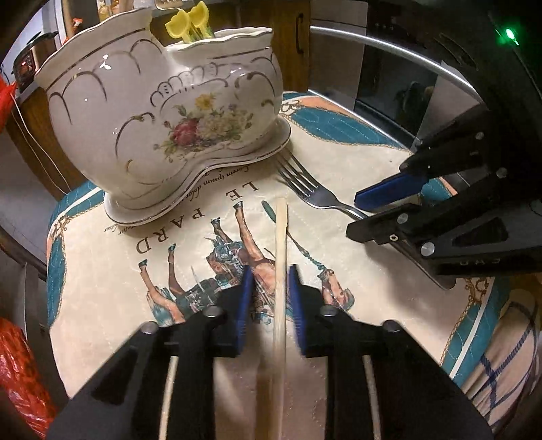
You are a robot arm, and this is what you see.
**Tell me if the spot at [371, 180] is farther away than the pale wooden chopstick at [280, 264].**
Yes.

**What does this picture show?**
A black robotic hand holds a fork over a decorated table with a white floral ceramic holder and a pale thin stick, while dark gripper fingers reach in from the bottom edge.

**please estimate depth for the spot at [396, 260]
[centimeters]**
12.7

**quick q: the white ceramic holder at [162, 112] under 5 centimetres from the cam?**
No.

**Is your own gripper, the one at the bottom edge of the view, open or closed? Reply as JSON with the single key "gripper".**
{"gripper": "open"}

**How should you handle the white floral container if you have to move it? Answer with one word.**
Gently

